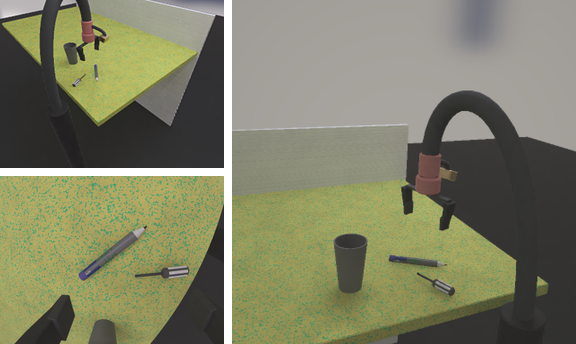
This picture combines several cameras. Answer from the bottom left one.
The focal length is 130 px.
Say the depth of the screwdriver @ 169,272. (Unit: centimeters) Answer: 21.1
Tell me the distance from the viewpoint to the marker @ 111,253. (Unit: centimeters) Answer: 20.7
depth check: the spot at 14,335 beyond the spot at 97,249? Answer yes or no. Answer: yes
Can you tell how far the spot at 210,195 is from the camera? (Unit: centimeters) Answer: 17.4
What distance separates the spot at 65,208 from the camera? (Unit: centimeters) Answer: 20.0
